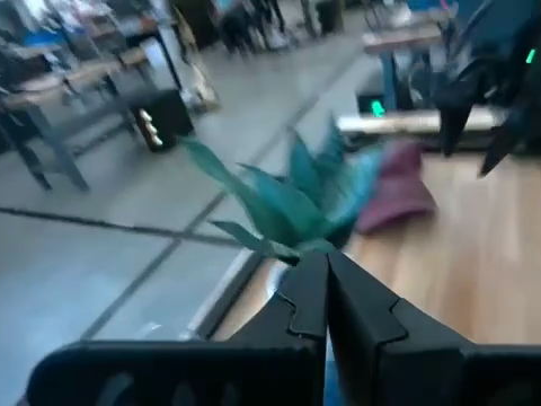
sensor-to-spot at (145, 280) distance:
207 cm.
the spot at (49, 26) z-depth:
367 cm.
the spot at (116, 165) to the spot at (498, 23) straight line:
391 cm.
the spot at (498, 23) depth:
30 cm.
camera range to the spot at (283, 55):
542 cm.
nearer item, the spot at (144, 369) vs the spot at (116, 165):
The spot at (144, 369).
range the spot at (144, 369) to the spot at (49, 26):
454 cm.
